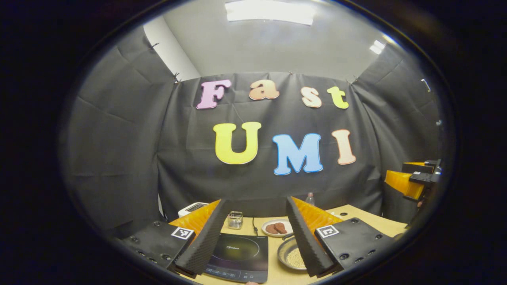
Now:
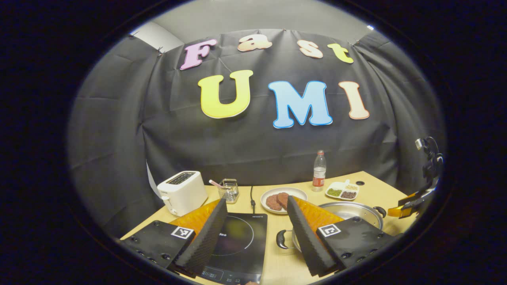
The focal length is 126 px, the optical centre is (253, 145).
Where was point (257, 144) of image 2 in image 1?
[260, 186]
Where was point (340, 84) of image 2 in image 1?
[333, 133]
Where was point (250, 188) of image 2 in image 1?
[252, 218]
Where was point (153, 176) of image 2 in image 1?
[162, 202]
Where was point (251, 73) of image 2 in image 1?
[259, 125]
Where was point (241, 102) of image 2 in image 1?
[249, 153]
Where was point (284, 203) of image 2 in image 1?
[280, 229]
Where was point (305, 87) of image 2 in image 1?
[303, 140]
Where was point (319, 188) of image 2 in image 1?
hidden
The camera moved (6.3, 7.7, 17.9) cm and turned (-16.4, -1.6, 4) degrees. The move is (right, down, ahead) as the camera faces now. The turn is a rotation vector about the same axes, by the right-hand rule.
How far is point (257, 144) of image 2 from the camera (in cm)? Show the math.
Match in image 1: (260, 186)
Lens distortion: too large to triangulate
Estimated depth ≈ 70.2 cm
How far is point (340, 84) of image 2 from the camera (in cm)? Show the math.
Match in image 1: (333, 133)
Lens distortion: too large to triangulate
Estimated depth ≈ 60.6 cm
